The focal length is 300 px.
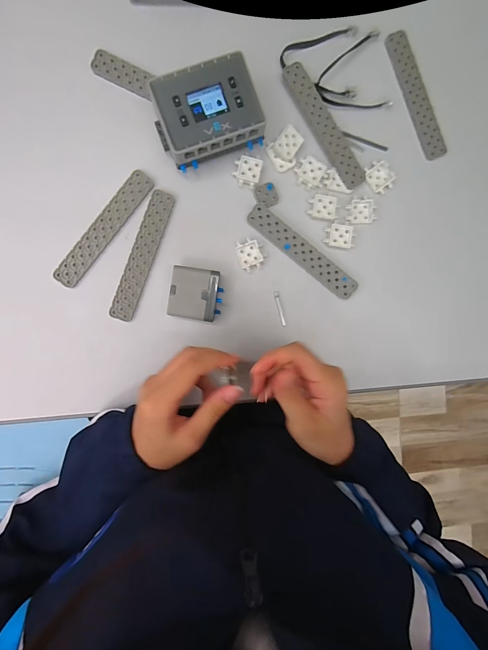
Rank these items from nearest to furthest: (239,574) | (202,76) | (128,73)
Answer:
(239,574)
(202,76)
(128,73)

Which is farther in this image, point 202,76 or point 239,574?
point 202,76

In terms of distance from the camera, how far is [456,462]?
1055 millimetres

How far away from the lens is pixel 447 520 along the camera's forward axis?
1.092m

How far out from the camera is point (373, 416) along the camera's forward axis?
1032mm

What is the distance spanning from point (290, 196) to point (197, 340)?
199 mm

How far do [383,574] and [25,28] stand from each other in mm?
635

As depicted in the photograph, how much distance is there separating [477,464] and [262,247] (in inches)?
45.48

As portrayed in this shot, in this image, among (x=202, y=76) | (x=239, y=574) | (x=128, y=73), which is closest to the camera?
(x=239, y=574)

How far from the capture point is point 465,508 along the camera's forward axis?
3.536 feet

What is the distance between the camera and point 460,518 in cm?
108.4

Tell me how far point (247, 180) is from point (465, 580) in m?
0.443

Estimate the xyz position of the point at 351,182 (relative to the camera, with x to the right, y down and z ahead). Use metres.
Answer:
(0.125, -0.165, 0.349)

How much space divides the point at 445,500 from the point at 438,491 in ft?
0.194

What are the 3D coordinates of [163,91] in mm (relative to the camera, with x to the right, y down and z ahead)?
(-78, -226, 291)

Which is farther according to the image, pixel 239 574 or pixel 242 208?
pixel 242 208

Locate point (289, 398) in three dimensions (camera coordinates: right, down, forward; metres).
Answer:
(0.036, 0.059, 0.241)

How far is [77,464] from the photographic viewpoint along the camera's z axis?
0.304 m

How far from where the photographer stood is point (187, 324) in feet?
1.141

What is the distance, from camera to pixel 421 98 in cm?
35.4

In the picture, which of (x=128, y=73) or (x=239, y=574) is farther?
(x=128, y=73)

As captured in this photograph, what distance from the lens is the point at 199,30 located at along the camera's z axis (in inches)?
14.79

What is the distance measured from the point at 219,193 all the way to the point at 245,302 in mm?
128
